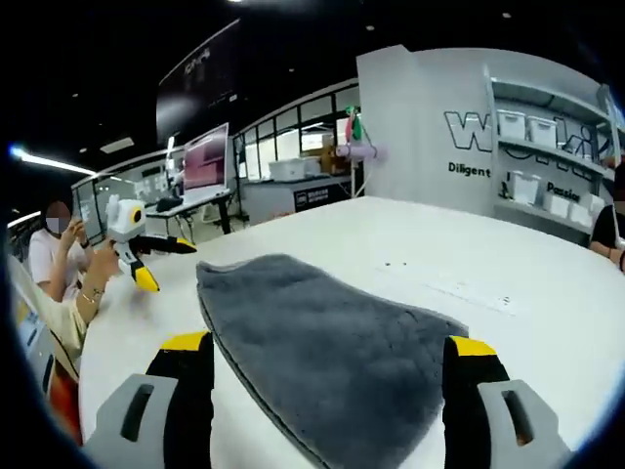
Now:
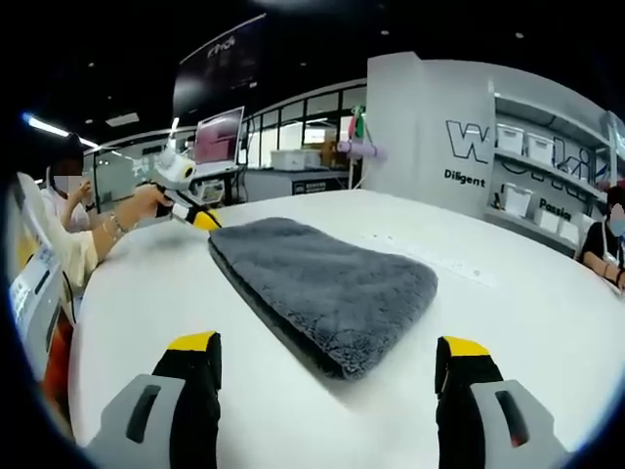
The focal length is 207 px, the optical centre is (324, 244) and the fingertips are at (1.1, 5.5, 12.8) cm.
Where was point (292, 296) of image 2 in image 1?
[289, 394]
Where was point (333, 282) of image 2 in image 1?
[341, 365]
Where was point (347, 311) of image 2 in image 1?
[358, 411]
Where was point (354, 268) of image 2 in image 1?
[367, 336]
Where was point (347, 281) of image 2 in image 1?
[358, 361]
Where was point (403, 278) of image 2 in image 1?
[430, 351]
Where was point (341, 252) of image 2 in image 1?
[350, 309]
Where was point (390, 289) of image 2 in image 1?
[413, 371]
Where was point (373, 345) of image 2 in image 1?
[389, 459]
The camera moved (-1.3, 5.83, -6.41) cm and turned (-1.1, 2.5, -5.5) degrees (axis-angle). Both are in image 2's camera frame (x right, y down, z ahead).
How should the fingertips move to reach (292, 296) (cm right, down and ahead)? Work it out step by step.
In image 1: (289, 394)
Lens distortion: too large to triangulate
Estimated depth ≈ 19.2 cm
Right of the camera ≈ -3.1 cm
Down from the camera ≈ 5.0 cm
From the fingertips = (right, down, depth) - fingertips = (-3.1, 5.0, 19.2) - (1.1, 5.5, 12.8) = (-4.2, -0.5, 6.4) cm
If I closed now, would that point be between the fingertips? no
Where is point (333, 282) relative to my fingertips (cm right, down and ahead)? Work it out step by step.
In image 1: (341, 365)
Lens distortion: too large to triangulate
Estimated depth ≈ 21.5 cm
Right of the camera ≈ 0.9 cm
Down from the camera ≈ 4.1 cm
From the fingertips = (right, down, depth) - fingertips = (0.9, 4.1, 21.5) - (1.1, 5.5, 12.8) = (-0.2, -1.4, 8.7) cm
If I closed now, would that point be between the fingertips? no
